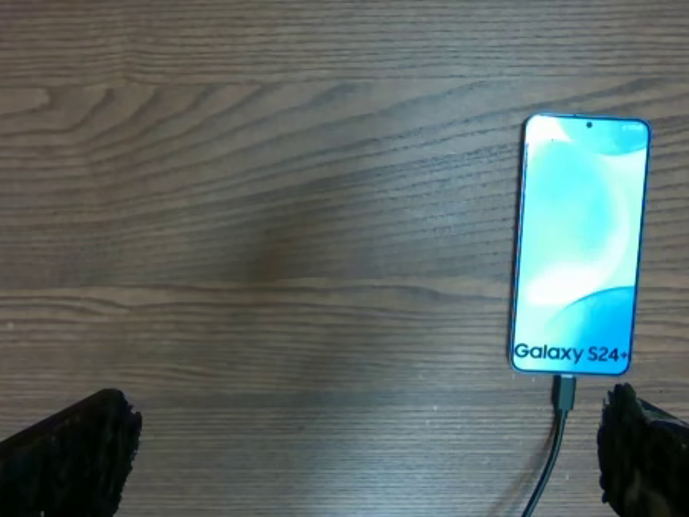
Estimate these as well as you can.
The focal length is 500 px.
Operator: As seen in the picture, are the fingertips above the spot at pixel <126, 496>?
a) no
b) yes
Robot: b
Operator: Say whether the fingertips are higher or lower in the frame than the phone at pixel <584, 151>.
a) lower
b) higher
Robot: a
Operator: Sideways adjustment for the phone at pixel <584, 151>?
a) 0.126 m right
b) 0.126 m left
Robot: a
